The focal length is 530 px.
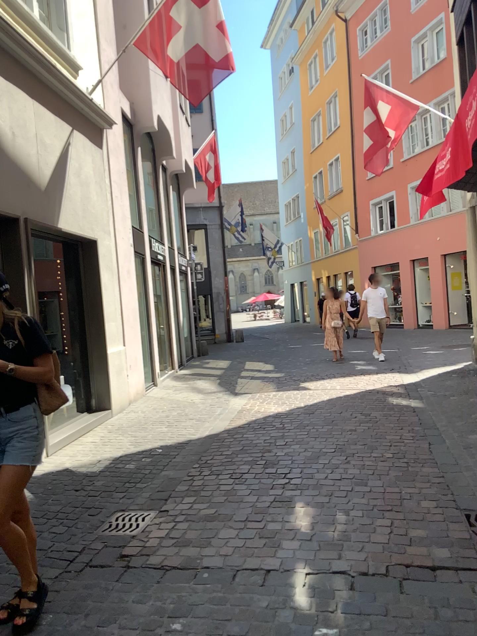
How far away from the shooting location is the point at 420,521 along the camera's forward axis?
3238 mm

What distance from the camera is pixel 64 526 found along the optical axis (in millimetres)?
3506

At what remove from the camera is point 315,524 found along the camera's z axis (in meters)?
3.24

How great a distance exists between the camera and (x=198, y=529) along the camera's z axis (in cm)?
331

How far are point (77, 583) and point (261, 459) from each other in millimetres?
2079

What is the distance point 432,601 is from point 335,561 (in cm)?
54

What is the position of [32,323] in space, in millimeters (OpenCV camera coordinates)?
(-1013, 33, 2578)

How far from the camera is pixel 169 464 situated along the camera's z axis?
470 centimetres

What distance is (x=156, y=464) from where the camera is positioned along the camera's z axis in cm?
472

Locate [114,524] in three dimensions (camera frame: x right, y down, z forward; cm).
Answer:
(-83, 138, 349)

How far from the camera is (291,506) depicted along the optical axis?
11.6 ft

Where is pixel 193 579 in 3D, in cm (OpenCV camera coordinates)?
(-24, 135, 271)

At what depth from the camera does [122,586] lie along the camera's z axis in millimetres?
2715

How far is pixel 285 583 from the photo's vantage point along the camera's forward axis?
258 cm
